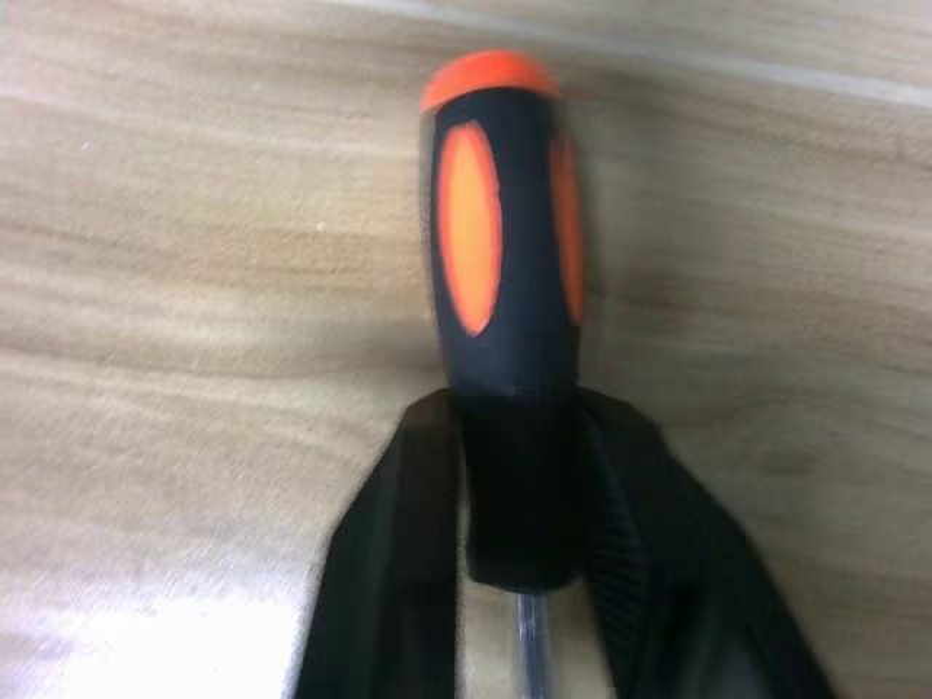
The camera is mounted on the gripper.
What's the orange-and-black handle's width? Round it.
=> 2 centimeters
